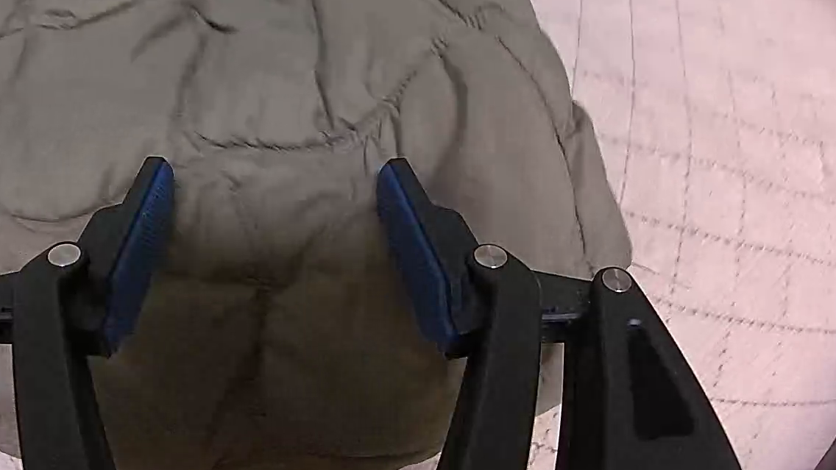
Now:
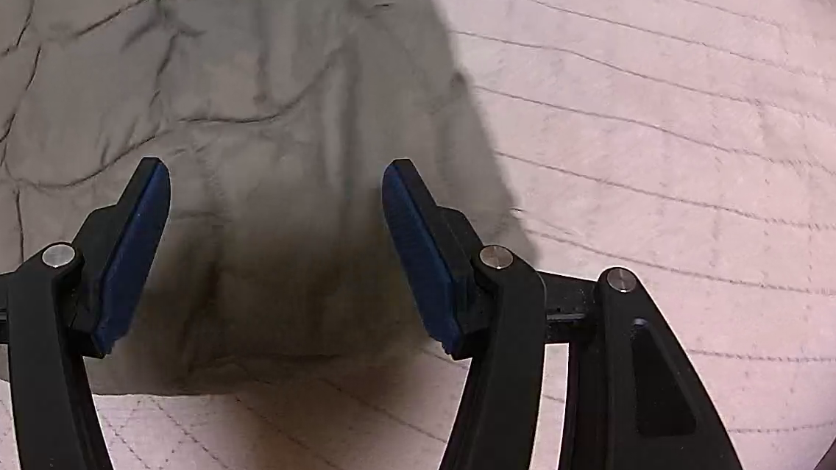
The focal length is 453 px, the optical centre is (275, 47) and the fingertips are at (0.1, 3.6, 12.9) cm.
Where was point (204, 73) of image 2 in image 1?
[241, 82]
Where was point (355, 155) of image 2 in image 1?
[458, 191]
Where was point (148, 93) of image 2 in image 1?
[168, 106]
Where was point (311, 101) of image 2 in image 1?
[388, 119]
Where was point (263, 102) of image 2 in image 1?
[321, 121]
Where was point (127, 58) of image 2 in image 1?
[143, 60]
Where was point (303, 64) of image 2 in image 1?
[377, 73]
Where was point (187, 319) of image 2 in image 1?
[221, 399]
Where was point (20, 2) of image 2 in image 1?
out of view
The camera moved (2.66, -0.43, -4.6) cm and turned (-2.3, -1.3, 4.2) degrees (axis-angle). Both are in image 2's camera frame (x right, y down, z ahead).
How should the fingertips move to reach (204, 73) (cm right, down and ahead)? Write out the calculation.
Same point in image 1: (241, 82)
Lens distortion: small
Corrected for the turn = (241, 82) rotated by (2.3, 1.3, -4.2) degrees = (253, 66)
Parallax in x = 253 - 204 = 49 px
Pixels from centre = 253 - 275 = -22 px
Depth = (focal length · move right - pixels from centre · move ahead) / parallax = (453 · 2.66 - (-22) · (-4.6)) / 49 = (1204.98 - 101.2) / 49 = 1103.78 / 49 = 22.5 cm
Right of the camera = (x - centre x) · depth / focal length = (204 - 275) · 22.5 / 453 = -3.5 cm
Down from the camera = (y - centre y) · depth / focal length = (73 - 47) · 22.5 / 453 = 1.3 cm
From the fingertips = (right, down, depth) - fingertips = (-3.5, 1.3, 22.5) - (0.1, 3.6, 12.9) = (-3.6, -2.3, 9.6) cm
Would the fingertips close on that exact spot? no
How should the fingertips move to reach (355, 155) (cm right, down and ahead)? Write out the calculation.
Same point in image 1: (458, 191)
Lens distortion: too large to triangulate
Depth by eye ≈ 16.6 cm
Right of the camera ≈ 3.0 cm
Down from the camera ≈ 4.1 cm
From the fingertips = (right, down, depth) - fingertips = (3.0, 4.1, 16.6) - (0.1, 3.6, 12.9) = (2.9, 0.5, 3.7) cm
Would the fingertips close on that exact spot? no
